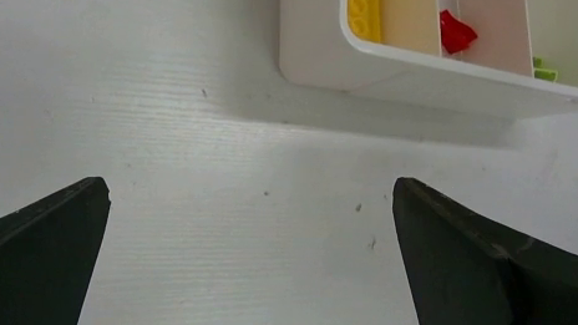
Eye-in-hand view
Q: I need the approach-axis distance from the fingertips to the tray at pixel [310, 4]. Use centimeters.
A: 14.7 cm ahead.
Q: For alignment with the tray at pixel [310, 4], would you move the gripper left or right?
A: Right, judging by the image.
